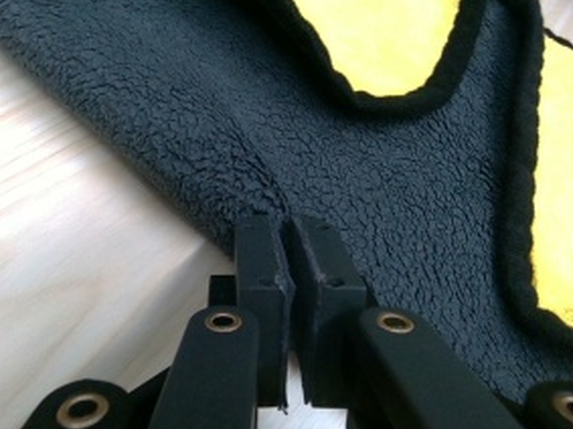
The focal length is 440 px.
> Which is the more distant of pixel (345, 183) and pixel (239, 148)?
pixel (345, 183)
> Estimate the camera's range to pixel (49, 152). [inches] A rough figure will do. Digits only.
4
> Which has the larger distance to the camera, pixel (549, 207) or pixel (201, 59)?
pixel (549, 207)
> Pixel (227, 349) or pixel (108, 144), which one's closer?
pixel (227, 349)
